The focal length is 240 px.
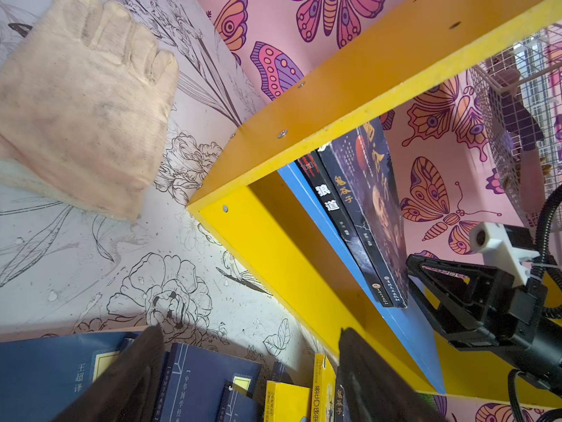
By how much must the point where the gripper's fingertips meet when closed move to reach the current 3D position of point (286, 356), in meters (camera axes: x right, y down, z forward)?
(0.018, 0.149, 0.260)

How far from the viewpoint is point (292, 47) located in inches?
19.05

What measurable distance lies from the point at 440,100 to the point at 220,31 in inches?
18.33

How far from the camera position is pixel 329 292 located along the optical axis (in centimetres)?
49.4

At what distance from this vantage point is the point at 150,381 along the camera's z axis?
3.14 inches

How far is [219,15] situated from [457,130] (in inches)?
21.26

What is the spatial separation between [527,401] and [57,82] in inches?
26.90

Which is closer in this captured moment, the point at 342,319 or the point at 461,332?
the point at 461,332

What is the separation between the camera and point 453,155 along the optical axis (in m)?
0.580

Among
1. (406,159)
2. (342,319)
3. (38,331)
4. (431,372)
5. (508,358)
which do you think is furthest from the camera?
(406,159)

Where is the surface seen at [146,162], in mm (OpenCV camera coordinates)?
(-145, -48, 235)

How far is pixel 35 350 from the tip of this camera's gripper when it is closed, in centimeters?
15.6

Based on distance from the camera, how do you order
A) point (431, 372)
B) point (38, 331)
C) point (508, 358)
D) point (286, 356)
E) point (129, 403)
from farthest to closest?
point (431, 372) > point (286, 356) > point (508, 358) > point (38, 331) > point (129, 403)

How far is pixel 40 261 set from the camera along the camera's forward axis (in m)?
0.155

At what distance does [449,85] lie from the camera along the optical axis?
49.3cm

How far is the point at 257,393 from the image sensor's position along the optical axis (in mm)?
275

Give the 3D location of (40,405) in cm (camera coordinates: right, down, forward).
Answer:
(-15.1, 11.5, 13.2)

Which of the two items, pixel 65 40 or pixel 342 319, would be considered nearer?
pixel 65 40

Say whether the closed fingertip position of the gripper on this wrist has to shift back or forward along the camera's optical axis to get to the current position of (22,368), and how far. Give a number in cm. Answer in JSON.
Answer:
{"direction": "forward", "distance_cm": 3.5}

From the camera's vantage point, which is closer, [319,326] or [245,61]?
[319,326]

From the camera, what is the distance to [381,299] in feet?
0.974

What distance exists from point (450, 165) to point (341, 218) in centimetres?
49.2

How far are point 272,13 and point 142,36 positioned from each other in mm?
280

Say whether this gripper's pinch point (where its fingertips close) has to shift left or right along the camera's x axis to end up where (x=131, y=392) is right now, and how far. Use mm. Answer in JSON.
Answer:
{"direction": "left", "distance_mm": 32}

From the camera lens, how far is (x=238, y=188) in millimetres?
236

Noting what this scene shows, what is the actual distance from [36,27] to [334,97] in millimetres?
277

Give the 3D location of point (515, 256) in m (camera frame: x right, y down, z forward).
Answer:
(0.255, 0.046, 0.300)
